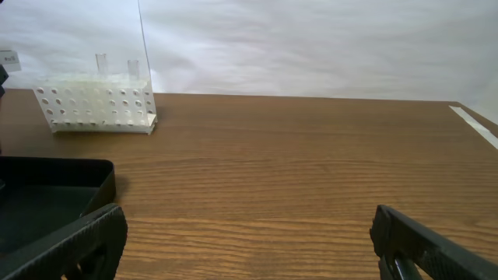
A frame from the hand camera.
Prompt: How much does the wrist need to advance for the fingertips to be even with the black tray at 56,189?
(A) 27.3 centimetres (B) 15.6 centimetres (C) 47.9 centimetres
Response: B

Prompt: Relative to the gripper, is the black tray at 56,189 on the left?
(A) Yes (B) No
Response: A

